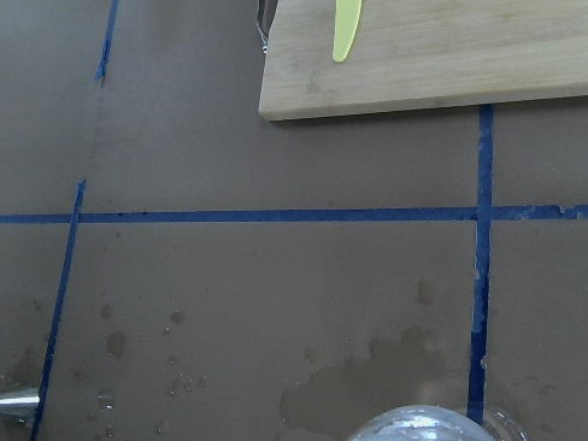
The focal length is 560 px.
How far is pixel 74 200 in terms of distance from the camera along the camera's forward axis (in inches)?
22.89

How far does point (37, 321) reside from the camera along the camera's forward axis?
561mm

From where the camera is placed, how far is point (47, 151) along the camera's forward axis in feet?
2.032

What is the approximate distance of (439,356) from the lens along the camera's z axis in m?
0.381

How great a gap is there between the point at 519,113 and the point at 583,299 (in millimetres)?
139

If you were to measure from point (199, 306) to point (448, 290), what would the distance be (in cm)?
21.2

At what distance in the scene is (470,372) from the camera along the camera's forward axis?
36.9 cm

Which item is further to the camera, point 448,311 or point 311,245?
point 311,245

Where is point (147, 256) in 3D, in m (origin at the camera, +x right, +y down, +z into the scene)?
(-0.136, 0.033, 0.520)

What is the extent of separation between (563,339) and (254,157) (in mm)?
284

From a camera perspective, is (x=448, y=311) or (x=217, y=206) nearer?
(x=448, y=311)

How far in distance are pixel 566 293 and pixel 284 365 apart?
210mm

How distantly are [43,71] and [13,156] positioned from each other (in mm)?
104

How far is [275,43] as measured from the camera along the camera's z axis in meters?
0.494

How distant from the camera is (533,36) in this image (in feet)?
1.291

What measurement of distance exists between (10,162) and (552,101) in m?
0.563

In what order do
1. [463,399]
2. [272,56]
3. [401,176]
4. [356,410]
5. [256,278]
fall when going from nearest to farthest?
[463,399] < [356,410] < [401,176] < [256,278] < [272,56]

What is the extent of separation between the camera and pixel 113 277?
0.531m

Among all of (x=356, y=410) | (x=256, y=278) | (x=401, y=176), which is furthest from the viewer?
(x=256, y=278)

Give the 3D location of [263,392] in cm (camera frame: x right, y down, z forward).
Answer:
(-2.4, 13.5, 43.2)

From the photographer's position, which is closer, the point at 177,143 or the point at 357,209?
the point at 357,209

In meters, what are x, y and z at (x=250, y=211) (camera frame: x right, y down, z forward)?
(-0.038, -0.008, 0.483)

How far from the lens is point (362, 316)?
16.26 inches
